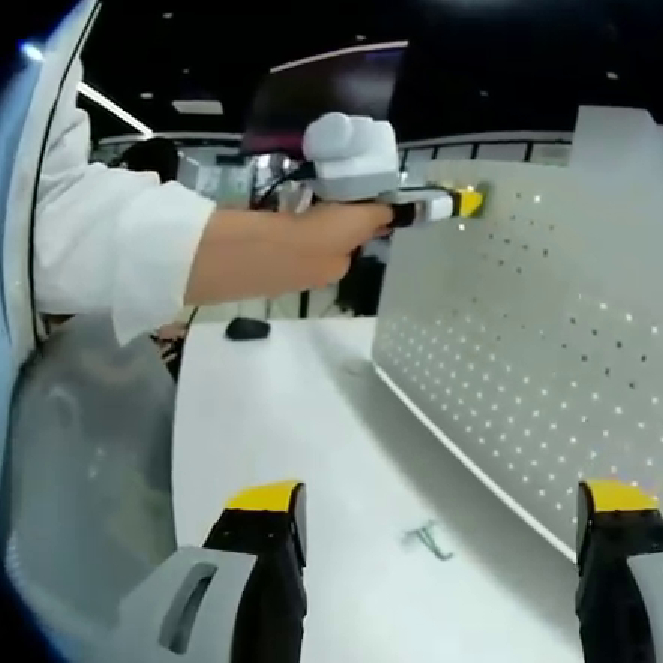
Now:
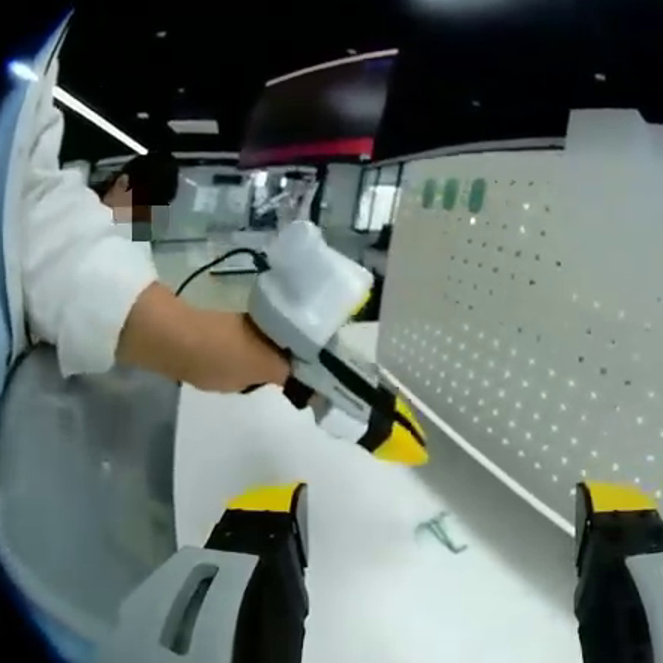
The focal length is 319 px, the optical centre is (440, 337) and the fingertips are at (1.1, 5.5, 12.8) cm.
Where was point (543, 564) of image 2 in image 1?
[528, 575]
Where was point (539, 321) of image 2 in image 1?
[542, 319]
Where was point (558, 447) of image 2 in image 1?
[556, 448]
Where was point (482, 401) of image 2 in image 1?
[478, 405]
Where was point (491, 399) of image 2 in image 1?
[487, 402]
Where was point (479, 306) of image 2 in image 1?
[482, 301]
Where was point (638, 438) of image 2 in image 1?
[637, 442]
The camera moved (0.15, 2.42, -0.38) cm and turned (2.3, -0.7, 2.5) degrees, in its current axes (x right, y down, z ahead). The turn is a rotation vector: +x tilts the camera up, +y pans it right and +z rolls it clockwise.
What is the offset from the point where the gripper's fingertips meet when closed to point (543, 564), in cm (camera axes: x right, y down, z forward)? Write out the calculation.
Match in image 1: (528, 575)
Lens distortion: too large to triangulate
Depth by eye ≈ 23.7 cm
Right of the camera ≈ 9.9 cm
Down from the camera ≈ 21.8 cm
Offset = (right, down, depth) − fingertips = (9.9, 21.8, 23.7) − (1.1, 5.5, 12.8) = (8.8, 16.3, 10.9) cm
Would closing now pinch that exact spot? no
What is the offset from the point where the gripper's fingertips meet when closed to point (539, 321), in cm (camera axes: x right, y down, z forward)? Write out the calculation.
Match in image 1: (542, 319)
Lens distortion: small
Corrected for the turn = (542, 319) rotated by (-2.3, 0.7, -2.5) degrees = (546, 327)
Disparity in x = 546 − 539 = 7 px, too small to triangulate
Depth by eye ≈ 30.8 cm
Right of the camera ≈ 9.9 cm
Down from the camera ≈ -1.6 cm
Offset = (right, down, depth) − fingertips = (9.9, -1.6, 30.8) − (1.1, 5.5, 12.8) = (8.8, -7.1, 18.0) cm
Would closing now pinch that exact spot? no
